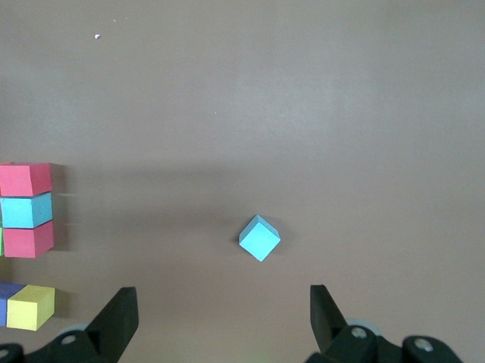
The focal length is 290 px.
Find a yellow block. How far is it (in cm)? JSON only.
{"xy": [31, 306], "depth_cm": 59.8}
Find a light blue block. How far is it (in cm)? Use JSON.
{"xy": [260, 237], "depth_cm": 57.9}
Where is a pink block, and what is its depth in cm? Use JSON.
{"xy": [27, 243], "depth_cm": 57.2}
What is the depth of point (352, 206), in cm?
63.0
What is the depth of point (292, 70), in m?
0.584
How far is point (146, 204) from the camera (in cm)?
62.5
